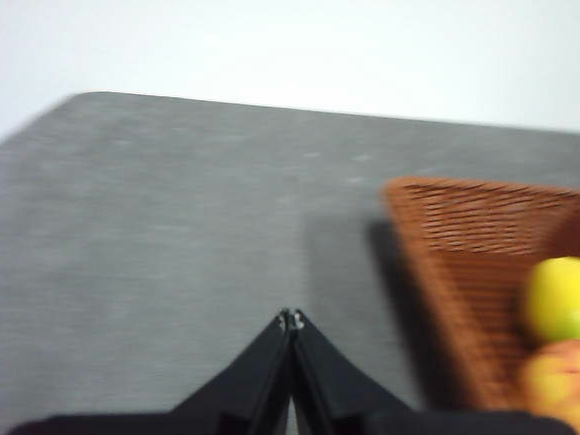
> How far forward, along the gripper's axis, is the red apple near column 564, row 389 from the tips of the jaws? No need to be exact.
5 centimeters.
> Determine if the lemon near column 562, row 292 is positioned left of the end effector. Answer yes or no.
No.
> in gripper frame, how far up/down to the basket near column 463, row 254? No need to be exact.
Down 8 centimeters.
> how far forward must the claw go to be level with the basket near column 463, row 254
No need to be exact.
25 centimeters.
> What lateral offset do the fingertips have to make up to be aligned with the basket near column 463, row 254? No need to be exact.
Right 15 centimeters.
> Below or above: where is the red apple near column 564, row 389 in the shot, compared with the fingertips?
Below.
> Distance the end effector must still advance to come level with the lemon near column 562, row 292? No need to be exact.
13 centimeters.
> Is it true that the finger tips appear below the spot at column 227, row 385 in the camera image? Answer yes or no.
No.
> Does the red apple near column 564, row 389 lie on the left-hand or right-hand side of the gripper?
Right.
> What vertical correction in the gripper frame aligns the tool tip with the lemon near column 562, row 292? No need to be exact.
Down 6 centimeters.
